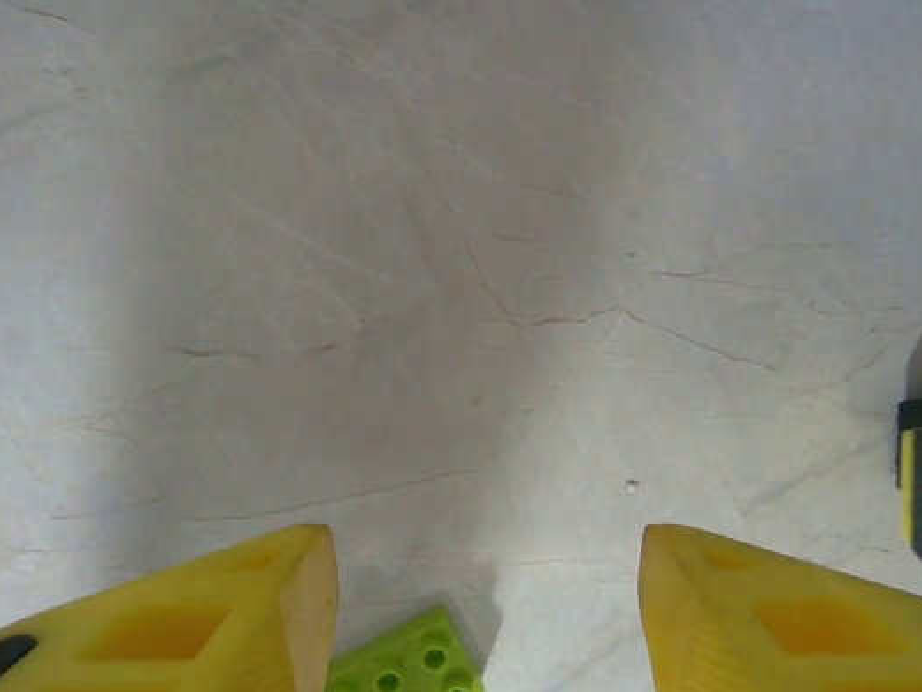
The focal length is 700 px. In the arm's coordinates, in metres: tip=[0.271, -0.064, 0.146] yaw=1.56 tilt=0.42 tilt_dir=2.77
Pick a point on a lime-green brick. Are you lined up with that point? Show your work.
Lime-green brick: pixel (400, 682)
Going straight down, the gripper lands at: (421, 386)
Gap right in the picture: about -0.008 m
Gap up in the picture: about -0.094 m
Picture right, in the arm's axes = (cos(yaw), sin(yaw)) = (cos(1.56), sin(1.56)) = (0.011, 1.000)
Picture up, in the arm's axes = (-sin(yaw), cos(yaw)) = (-1.000, 0.011)
Move = gap right * picture right + gap up * picture up = -0.008 * (0.011, 1.000) + (-0.094) * (-1.000, 0.011) = (0.094, -0.009) m
Target = tip + move = (0.271, -0.064) + (0.094, -0.009) = (0.365, -0.073) m
Distance to move = sqrt(0.094^2 + (-0.009)^2) = 0.094 m
Lined up (within 0.02 m)? 0.094 >= 0.02, so no
